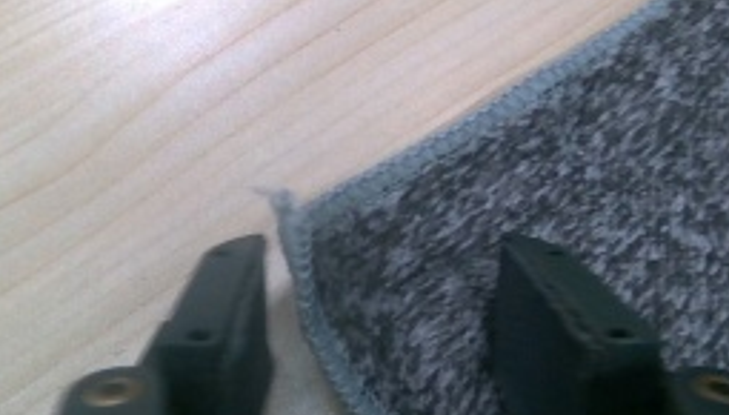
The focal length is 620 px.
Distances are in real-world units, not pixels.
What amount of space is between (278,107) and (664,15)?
9.1cm

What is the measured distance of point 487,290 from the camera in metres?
0.098

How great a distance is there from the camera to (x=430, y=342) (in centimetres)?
9.3

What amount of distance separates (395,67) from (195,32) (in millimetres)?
48

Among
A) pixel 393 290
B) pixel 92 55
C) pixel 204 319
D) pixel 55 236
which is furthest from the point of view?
pixel 92 55

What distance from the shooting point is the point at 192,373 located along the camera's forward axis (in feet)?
0.222

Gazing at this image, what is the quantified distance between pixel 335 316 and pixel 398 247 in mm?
15

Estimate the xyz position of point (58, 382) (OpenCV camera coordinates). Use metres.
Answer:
(-0.054, 0.031, 0.104)

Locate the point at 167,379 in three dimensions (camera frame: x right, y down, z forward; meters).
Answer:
(-0.022, 0.019, 0.068)

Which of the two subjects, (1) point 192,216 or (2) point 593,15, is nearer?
(1) point 192,216

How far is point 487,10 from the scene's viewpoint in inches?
6.17

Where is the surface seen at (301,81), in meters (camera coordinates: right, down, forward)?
(-0.014, -0.028, 0.142)

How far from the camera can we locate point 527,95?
12.9 centimetres

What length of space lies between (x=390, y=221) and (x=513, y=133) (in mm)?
33

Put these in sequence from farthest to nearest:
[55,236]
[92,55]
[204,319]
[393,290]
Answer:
1. [92,55]
2. [55,236]
3. [393,290]
4. [204,319]

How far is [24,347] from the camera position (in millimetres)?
107

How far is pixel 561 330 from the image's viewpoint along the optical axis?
7.3 centimetres

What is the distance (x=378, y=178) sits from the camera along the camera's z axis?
11.3 cm

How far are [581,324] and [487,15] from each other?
103 millimetres

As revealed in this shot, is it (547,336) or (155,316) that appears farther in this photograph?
(155,316)

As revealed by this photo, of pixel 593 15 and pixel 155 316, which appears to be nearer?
pixel 155 316

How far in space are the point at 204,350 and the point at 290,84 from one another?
86mm

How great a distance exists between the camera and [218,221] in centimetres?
12.3
